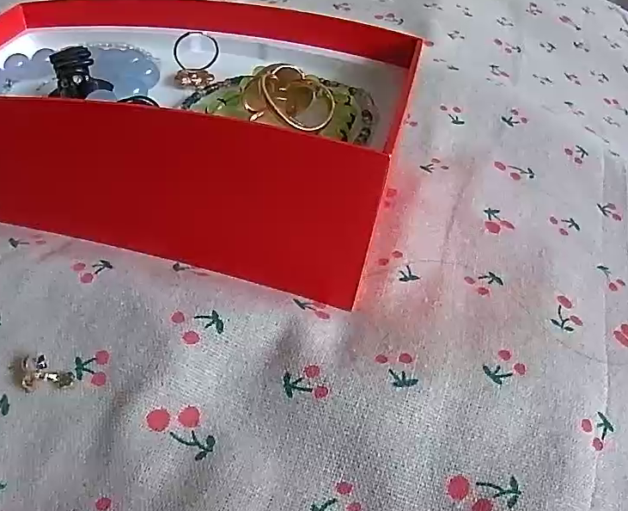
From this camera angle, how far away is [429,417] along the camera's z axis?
0.130 m

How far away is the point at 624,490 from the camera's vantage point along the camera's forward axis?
119 mm

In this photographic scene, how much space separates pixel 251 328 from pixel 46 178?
0.266ft

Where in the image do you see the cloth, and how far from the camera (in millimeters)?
(551, 411), 134 millimeters

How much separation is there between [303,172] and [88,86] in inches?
3.45

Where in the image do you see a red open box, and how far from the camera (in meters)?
[156,189], 0.147 meters

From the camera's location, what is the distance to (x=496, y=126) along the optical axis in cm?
24.1

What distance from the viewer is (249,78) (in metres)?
0.180

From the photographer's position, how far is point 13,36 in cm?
20.4

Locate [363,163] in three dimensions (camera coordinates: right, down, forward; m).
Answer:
(0.012, -0.022, 0.125)

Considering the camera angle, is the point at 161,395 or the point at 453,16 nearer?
the point at 161,395

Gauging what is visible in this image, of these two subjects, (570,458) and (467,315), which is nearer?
(570,458)

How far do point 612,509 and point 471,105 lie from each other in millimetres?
189

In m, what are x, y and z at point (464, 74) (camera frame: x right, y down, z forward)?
(0.081, -0.099, 0.264)

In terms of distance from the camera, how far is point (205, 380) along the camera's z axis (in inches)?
5.21

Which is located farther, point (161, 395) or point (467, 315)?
point (467, 315)

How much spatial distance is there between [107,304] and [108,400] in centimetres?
3.2

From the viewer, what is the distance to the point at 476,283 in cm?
17.1

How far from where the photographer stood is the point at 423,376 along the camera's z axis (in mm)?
138
